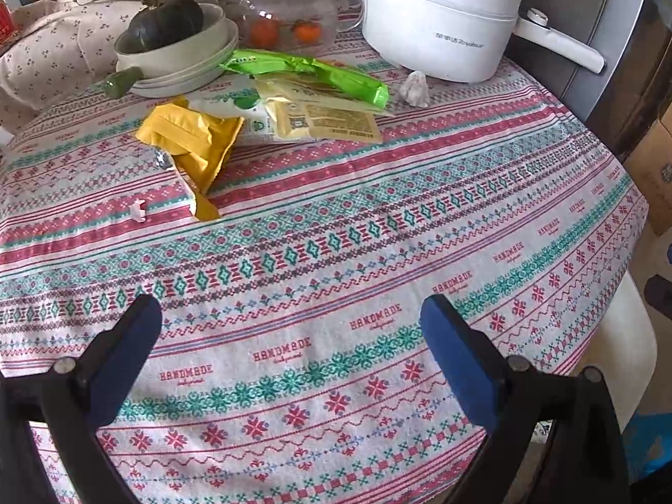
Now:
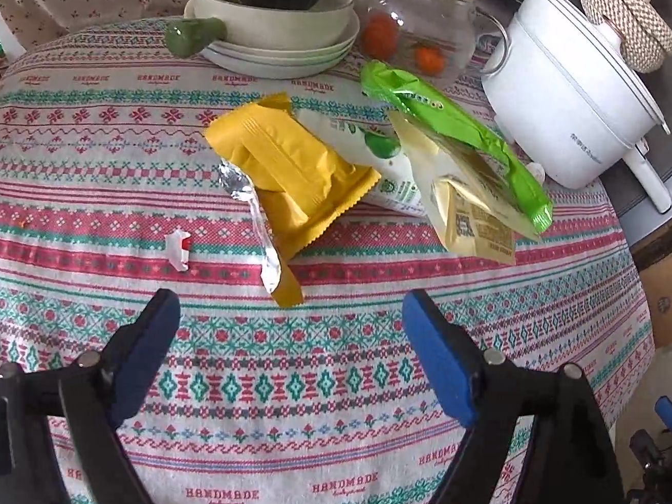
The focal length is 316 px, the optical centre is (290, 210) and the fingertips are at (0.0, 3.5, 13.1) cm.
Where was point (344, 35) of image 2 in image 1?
[227, 41]
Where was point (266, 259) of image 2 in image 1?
[190, 198]
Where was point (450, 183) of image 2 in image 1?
[276, 100]
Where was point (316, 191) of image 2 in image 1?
[204, 142]
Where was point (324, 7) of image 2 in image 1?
[204, 28]
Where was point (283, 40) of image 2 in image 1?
[181, 62]
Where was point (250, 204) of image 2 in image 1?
[175, 169]
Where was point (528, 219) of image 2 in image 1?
[366, 103]
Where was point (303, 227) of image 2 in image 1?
[209, 170]
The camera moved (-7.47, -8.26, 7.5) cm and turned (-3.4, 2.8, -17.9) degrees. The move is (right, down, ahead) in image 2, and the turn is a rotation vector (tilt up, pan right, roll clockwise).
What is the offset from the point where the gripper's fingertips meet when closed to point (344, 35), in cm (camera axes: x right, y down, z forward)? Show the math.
Same point in image 1: (227, 41)
Lens distortion: too large to triangulate
Depth by eye ≈ 25.0 cm
Right of the camera ≈ 4.9 cm
Down from the camera ≈ -15.8 cm
From the fingertips = (right, down, depth) - fingertips = (4.9, -15.8, 25.0) - (0.0, 3.5, 13.1) = (4.9, -19.3, 11.9) cm
Between the fingers? no
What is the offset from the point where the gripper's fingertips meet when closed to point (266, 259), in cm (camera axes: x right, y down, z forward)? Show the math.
Same point in image 1: (190, 198)
Lens distortion: small
Without the rotation = (190, 198) rotated by (3.4, -2.8, 17.9) degrees = (184, 146)
Disparity in y = 146 - 259 = -113 px
Pixels from centre = 146 - 210 = -64 px
Depth = (focal length * move down - pixels from centre * move ahead) / disparity = (316 * (-8.26) - (-64) * 7.5) / (-113) = (-2610.16 - (-480)) / (-113) = -2130.16 / (-113) = 18.9 cm
Right of the camera = (x - centre x) * depth / focal length = (266 - 290) * 18.9 / 316 = -1.4 cm
Down from the camera = (y - centre y) * depth / focal length = (259 - 210) * 18.9 / 316 = 2.9 cm
From the fingertips = (right, down, depth) - fingertips = (-1.4, 2.9, 18.9) - (0.0, 3.5, 13.1) = (-1.4, -0.6, 5.8) cm
Between the fingers? no
